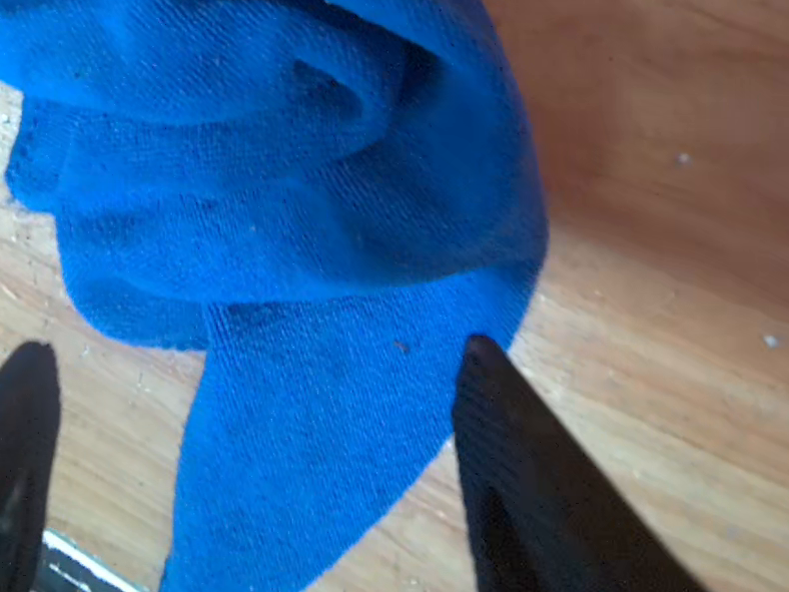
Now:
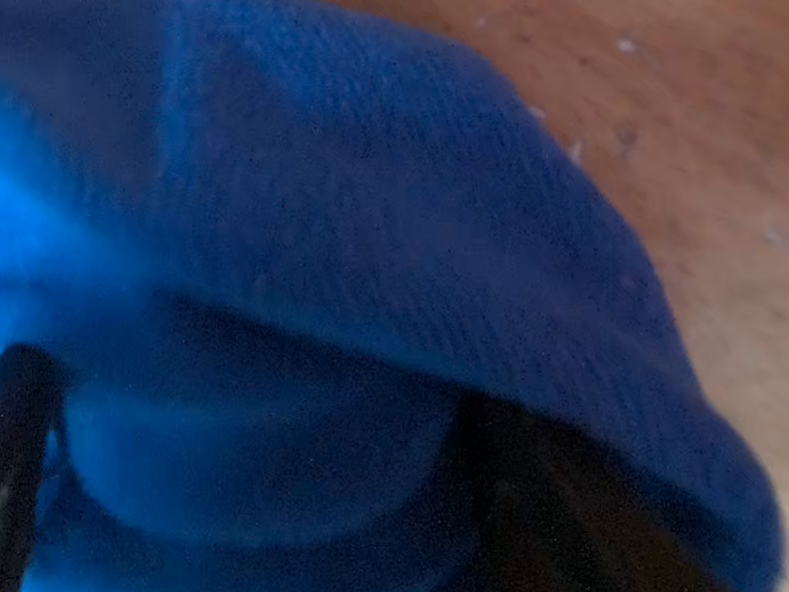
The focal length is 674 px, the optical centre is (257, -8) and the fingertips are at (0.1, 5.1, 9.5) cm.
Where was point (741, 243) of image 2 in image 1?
out of view
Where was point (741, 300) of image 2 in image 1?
[562, 30]
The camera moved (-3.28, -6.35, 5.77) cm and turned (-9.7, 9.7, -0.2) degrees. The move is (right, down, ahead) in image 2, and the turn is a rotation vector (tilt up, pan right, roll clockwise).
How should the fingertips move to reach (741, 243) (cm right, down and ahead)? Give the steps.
In image 1: out of view, so can't triangulate
Depth ≈ 10.3 cm
Right of the camera ≈ 7.4 cm
Down from the camera ≈ 3.6 cm
From the fingertips = (right, down, depth) - fingertips = (7.4, 3.6, 10.3) - (0.1, 5.1, 9.5) = (7.3, -1.5, 0.8) cm
Between the fingers? no
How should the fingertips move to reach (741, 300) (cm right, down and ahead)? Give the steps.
In image 1: (562, 30)
Lens distortion: small
Corrected for the turn = (562, 30) rotated by (9.7, -9.7, 0.2) degrees = (434, -83)
Disparity in y = -83 - 300 = -383 px
Pixels from centre = -83 - (-8) = -75 px
Depth = (focal length · move down - pixels from centre · move ahead) / disparity = (674 · (-6.35) - (-75) · 5.77) / (-383) = (-4279.9 - (-432.75)) / (-383) = -3847.15 / (-383) = 10.0 cm
Right of the camera ≈ 7.2 cm
Down from the camera ≈ 4.3 cm
From the fingertips = (right, down, depth) - fingertips = (7.2, 4.3, 10.0) - (0.1, 5.1, 9.5) = (7.1, -0.8, 0.5) cm
Between the fingers? no
